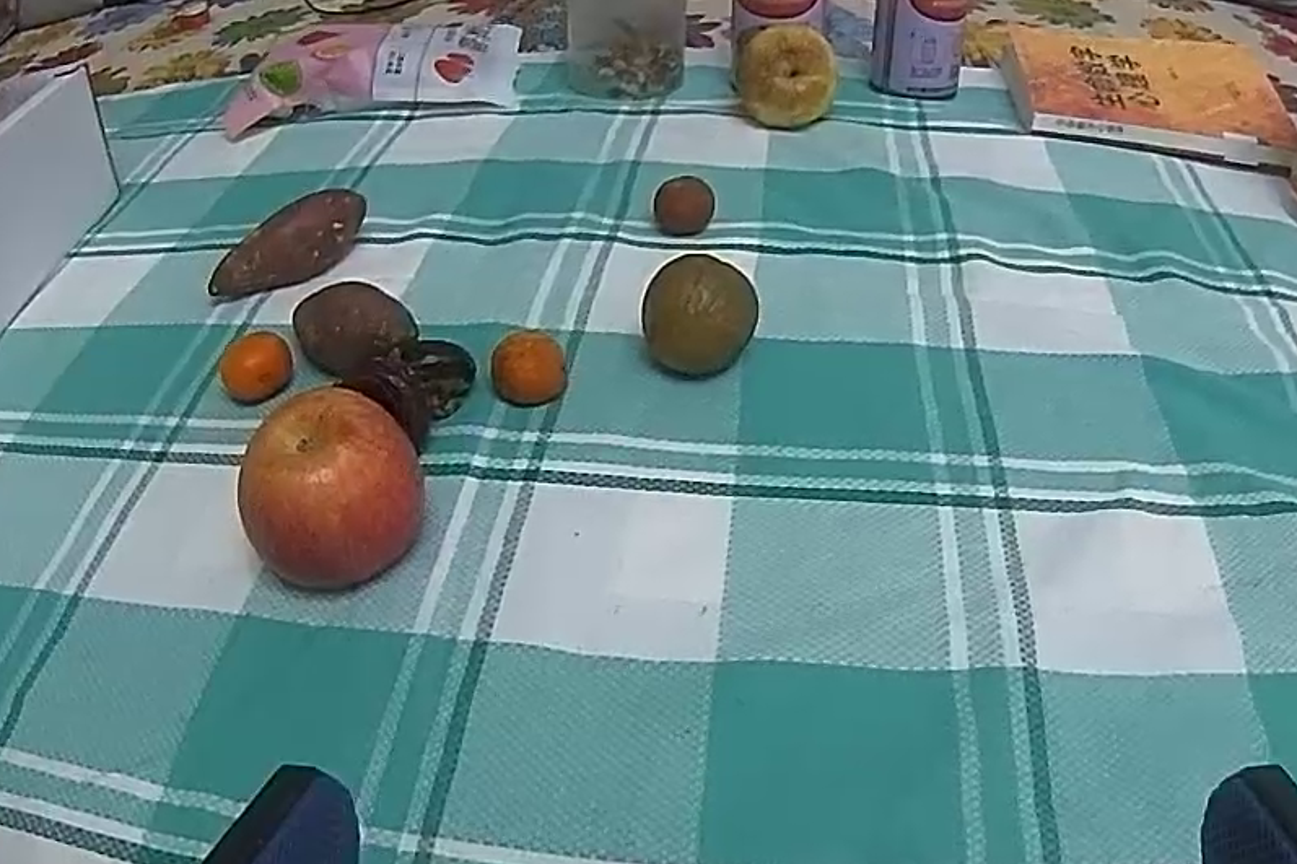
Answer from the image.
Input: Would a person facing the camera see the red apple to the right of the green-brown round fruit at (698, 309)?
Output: Yes
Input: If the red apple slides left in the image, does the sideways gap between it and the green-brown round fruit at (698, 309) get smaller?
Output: No
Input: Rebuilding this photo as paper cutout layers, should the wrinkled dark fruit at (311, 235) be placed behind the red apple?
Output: Yes
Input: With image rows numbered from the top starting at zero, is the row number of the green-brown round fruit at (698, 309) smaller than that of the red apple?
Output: Yes
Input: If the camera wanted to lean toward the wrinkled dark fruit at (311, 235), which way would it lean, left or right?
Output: Left
